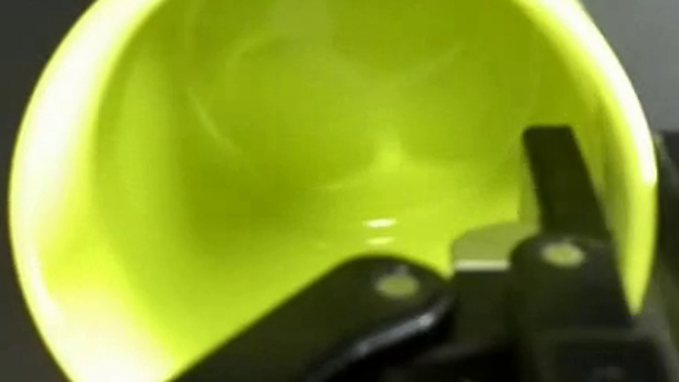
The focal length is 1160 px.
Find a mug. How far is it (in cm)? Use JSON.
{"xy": [324, 61], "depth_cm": 23.2}
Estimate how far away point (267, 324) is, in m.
0.11
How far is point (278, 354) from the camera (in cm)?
10.8
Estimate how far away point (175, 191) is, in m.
0.20
